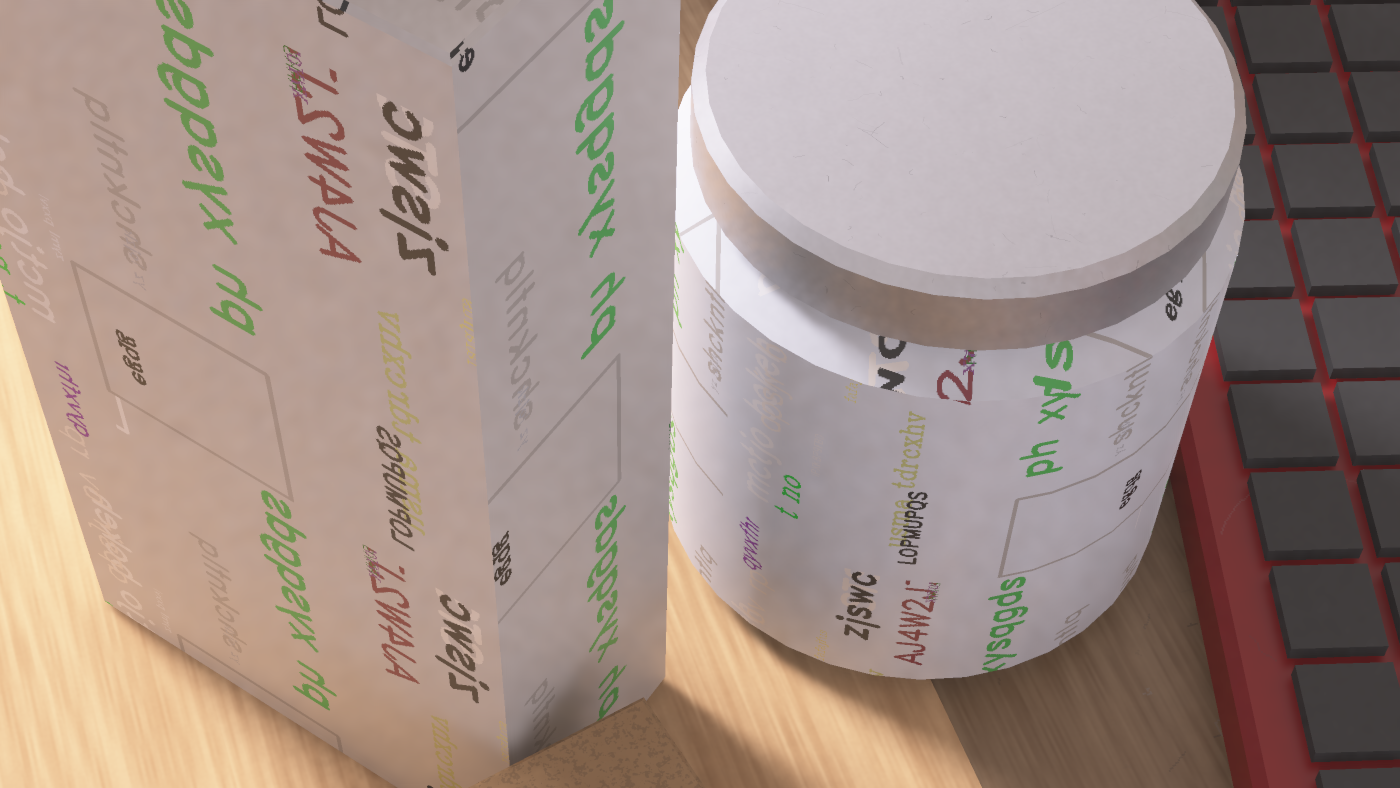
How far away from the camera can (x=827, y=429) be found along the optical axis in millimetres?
345

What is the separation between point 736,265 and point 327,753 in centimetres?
11.1

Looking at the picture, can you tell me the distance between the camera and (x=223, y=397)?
32.0cm

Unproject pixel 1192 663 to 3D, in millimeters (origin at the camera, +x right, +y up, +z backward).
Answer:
(83, -46, -403)

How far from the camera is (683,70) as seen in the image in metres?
0.486

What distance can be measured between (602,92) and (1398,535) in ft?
0.627

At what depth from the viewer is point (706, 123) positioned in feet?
1.104

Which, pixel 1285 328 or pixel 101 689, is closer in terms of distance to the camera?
pixel 101 689

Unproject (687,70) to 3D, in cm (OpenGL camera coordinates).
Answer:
(-0.3, 6.6, -48.6)

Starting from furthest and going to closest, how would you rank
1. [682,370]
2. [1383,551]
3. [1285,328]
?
[1285,328], [1383,551], [682,370]

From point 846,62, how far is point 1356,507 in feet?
0.424

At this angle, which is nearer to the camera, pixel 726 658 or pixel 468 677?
pixel 468 677

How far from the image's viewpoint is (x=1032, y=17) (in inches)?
13.77

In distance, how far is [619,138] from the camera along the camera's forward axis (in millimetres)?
279

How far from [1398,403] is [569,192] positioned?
0.652 ft

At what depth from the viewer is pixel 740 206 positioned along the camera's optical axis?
33.1 cm

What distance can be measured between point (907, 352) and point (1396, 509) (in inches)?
4.58

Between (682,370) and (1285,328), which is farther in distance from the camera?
(1285,328)

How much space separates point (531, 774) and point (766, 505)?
5.7 cm

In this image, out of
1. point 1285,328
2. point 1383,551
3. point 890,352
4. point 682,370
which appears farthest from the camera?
point 1285,328

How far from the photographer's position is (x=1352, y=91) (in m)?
0.465

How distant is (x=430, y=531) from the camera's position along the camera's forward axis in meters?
0.311

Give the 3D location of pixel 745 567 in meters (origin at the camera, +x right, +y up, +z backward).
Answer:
(0.007, -0.028, -0.386)
